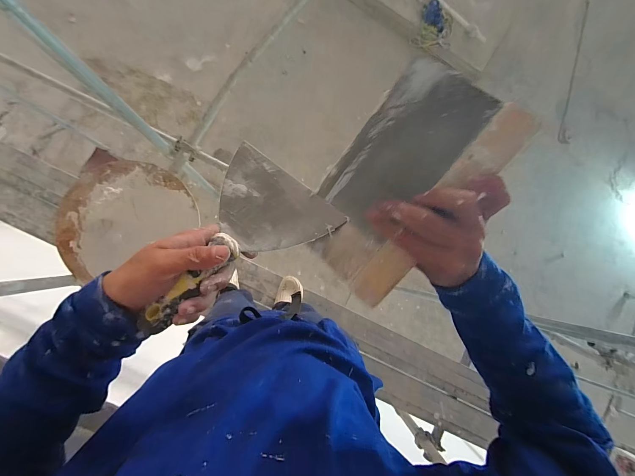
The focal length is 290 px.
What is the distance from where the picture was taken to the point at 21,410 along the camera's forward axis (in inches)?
9.13

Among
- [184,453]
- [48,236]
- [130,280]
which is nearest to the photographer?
[184,453]

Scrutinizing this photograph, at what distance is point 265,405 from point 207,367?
102 mm

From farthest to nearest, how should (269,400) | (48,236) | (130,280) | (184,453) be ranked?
(48,236), (269,400), (130,280), (184,453)

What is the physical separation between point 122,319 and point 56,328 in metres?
0.05

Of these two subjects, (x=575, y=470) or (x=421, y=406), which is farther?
(x=421, y=406)

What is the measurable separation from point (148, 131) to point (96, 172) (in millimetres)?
320

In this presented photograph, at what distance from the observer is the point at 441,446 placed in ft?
4.56

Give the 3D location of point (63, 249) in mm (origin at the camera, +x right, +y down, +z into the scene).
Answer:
(-1066, 49, 1219)

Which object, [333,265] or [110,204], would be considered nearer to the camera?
[333,265]

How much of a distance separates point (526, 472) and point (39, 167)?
1.77 meters

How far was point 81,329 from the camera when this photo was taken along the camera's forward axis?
244mm

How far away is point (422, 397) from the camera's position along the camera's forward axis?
136.0 centimetres

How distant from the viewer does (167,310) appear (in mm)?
252

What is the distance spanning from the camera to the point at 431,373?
1.34 meters

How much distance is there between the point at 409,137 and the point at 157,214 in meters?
1.32

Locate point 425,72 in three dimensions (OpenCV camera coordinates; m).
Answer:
(0.091, -0.140, 0.245)

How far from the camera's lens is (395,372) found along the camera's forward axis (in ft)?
4.49

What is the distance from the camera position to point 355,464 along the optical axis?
22.1 cm

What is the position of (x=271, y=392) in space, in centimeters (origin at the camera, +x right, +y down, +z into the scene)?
(-4.4, 15.0, 28.1)

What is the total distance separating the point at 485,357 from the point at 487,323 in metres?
0.05

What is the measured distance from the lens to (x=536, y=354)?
29.1 centimetres
